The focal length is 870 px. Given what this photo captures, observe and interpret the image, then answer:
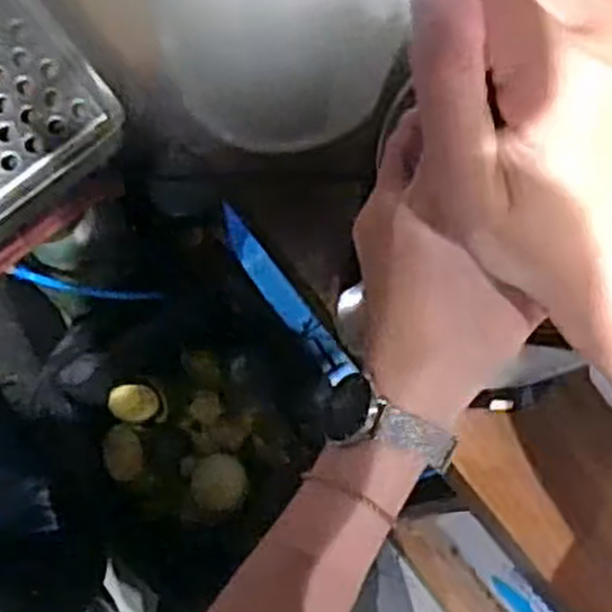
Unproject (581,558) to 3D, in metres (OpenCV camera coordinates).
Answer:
(0.181, 0.170, 0.579)

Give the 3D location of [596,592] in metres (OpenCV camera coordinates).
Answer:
(0.191, 0.191, 0.574)

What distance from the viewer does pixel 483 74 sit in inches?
9.45

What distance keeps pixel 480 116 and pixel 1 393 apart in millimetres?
869

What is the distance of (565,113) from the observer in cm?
23.1

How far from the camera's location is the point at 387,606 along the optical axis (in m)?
1.30

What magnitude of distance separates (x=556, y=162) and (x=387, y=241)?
11.6 centimetres

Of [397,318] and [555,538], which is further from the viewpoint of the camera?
[555,538]

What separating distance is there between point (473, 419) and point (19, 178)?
1.130ft

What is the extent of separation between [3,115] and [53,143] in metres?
0.03

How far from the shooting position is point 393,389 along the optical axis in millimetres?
353

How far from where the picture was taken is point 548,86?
231mm

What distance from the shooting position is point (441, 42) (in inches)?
9.37

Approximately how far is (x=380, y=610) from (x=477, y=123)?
1.17m

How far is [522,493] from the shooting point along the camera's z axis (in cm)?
58.5

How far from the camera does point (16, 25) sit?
41.5cm

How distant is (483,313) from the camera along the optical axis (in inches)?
13.47

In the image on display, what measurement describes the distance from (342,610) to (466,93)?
0.693ft

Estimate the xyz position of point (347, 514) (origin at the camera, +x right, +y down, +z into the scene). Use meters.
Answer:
(0.016, 0.085, 0.344)
